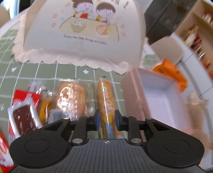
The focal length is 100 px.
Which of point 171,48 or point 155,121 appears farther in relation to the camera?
point 171,48

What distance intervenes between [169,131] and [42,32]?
1.002 ft

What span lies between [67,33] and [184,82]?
1.389ft

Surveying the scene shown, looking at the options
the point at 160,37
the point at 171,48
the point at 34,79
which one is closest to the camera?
the point at 34,79

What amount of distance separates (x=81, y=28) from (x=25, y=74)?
0.178 meters

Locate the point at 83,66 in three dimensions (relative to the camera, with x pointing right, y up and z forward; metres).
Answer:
(-0.061, 0.056, 0.246)

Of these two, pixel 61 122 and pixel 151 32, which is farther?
pixel 151 32

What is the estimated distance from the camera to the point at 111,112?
0.171m

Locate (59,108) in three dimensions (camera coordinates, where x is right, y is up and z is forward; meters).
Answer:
(-0.073, -0.032, 0.139)

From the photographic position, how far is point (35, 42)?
0.192 metres

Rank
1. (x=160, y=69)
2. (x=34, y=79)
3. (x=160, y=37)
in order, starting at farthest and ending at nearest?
(x=160, y=37), (x=160, y=69), (x=34, y=79)

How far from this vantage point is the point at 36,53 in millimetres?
202

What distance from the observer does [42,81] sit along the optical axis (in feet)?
0.597

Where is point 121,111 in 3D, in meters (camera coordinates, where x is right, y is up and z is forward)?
(0.033, -0.053, 0.219)

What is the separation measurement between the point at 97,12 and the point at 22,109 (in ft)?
0.908

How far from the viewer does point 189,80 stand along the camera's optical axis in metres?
0.801

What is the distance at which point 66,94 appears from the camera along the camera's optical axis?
0.506 ft

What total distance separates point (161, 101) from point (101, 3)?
35.1cm

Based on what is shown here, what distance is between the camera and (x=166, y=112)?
28.1 centimetres

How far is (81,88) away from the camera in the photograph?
17.6 centimetres

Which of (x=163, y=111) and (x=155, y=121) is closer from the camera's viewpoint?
(x=155, y=121)

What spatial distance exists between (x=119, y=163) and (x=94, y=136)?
0.452 ft

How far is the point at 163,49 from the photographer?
0.993 m
